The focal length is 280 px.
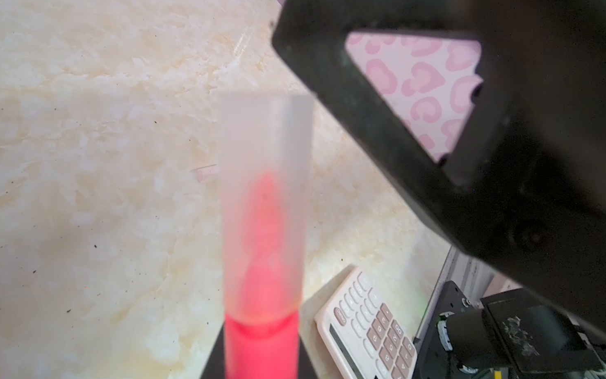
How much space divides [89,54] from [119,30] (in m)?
0.070

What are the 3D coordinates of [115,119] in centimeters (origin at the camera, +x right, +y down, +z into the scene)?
(-21.0, -7.3, 27.4)

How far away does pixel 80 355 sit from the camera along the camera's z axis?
180 mm

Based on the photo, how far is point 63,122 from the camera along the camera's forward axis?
0.781 ft

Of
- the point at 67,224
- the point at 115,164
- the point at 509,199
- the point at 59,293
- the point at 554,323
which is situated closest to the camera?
the point at 509,199

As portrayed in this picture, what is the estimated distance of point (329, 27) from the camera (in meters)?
0.055

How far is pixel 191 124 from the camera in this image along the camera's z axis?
13.28 inches

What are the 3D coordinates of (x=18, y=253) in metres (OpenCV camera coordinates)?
(-0.217, 0.047, 0.179)

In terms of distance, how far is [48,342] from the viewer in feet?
0.563

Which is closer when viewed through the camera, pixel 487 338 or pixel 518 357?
pixel 518 357

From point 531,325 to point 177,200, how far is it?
1.288 feet

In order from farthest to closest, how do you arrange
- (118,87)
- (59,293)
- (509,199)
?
1. (118,87)
2. (59,293)
3. (509,199)

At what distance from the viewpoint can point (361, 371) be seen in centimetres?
30.0

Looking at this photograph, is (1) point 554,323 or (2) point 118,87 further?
(1) point 554,323

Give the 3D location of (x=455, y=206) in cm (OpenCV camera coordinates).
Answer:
(3.8, 0.4, 7.9)

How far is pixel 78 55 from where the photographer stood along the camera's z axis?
28.0 centimetres

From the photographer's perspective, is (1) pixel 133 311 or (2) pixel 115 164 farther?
(2) pixel 115 164

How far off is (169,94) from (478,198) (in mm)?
362

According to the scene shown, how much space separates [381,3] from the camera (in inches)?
2.25

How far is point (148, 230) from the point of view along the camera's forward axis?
9.73 inches

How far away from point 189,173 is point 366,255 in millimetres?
276

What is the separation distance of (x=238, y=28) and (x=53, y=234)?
18.45 inches

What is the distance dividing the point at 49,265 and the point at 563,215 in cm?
28.6
